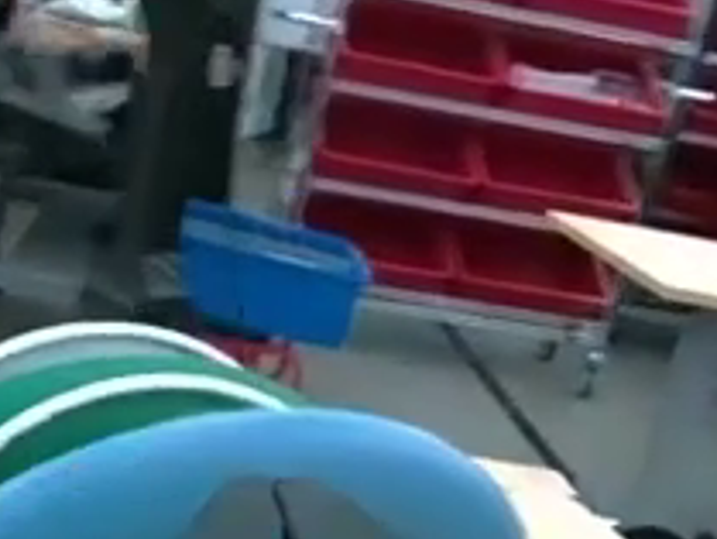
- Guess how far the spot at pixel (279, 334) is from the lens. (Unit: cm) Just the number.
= 284.2
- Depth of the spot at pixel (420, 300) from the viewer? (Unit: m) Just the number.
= 3.924
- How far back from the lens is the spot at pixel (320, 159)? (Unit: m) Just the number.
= 3.743
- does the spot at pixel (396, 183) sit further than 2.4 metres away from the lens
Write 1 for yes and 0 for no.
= 1
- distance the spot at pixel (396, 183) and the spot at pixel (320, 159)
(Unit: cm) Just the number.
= 27.2
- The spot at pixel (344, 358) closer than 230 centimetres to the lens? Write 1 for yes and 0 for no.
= 0
